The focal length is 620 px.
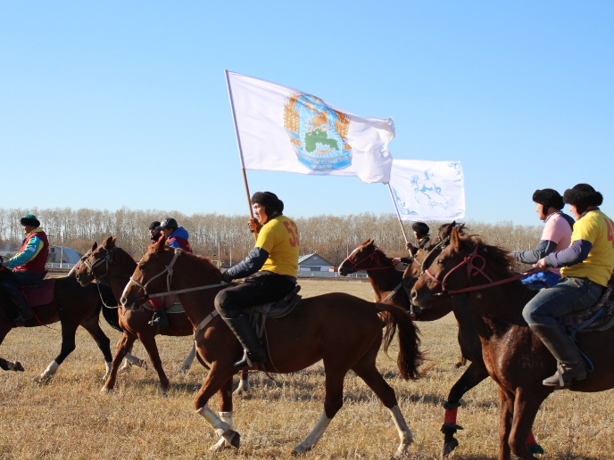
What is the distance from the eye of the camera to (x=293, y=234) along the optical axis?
281 inches

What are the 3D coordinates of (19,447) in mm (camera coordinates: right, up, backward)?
(-3085, -2330, -6686)

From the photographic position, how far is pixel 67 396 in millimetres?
9320

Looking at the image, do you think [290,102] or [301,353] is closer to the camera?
[301,353]

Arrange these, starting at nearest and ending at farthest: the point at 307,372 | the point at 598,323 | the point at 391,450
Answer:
the point at 598,323 < the point at 391,450 < the point at 307,372

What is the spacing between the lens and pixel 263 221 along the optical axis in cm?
723

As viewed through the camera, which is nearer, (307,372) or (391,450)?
(391,450)

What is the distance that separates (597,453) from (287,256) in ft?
13.8

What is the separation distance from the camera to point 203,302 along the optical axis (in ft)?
24.0

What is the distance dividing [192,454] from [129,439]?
873 mm

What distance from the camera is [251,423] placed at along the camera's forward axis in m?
7.81

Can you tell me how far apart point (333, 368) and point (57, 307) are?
21.7 ft

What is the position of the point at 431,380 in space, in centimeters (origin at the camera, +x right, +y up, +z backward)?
(223, -269, -1098)

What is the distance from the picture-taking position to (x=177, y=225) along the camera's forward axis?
442 inches

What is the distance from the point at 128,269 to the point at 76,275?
0.98 m

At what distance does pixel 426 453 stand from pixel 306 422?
1.80 metres

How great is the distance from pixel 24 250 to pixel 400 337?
23.5 feet

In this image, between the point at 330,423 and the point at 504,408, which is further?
the point at 330,423

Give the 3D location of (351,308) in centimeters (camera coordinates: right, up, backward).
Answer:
(51, -92, -713)

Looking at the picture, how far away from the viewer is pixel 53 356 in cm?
1312

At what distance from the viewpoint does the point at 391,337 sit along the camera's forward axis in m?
7.42

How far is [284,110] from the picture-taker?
10441 millimetres

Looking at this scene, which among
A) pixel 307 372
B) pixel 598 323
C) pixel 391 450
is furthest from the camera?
pixel 307 372
